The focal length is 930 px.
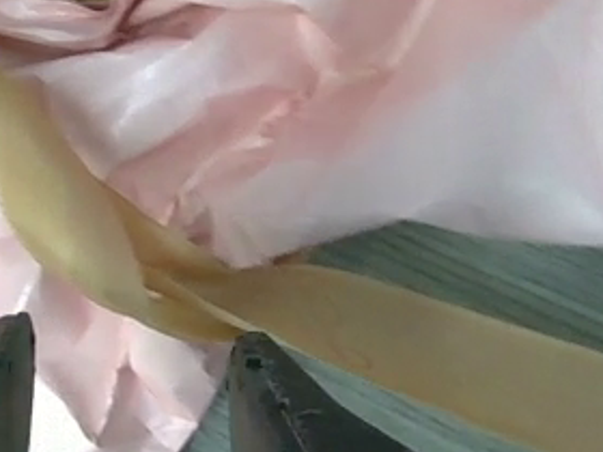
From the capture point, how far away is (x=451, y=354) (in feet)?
0.709

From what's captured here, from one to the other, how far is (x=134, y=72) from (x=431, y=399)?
0.332ft

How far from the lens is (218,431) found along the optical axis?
0.771 feet

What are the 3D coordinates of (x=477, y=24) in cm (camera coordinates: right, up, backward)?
(2.5, 3.0, -14.4)

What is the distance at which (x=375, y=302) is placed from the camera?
0.217 metres

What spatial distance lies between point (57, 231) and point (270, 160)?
0.039 m

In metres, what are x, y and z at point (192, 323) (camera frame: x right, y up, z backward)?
(-0.021, -0.018, -0.172)

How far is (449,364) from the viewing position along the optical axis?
216mm

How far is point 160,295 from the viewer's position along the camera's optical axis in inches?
6.55

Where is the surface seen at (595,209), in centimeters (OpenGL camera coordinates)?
(4.0, 0.2, -13.9)

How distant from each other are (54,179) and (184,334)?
0.122ft

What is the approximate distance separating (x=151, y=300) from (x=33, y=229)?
24mm

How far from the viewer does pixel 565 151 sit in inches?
5.44

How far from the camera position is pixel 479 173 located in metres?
0.142

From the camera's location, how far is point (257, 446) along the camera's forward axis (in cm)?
11.0

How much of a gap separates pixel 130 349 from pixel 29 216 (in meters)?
0.044

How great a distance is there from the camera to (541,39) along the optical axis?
13.7 cm
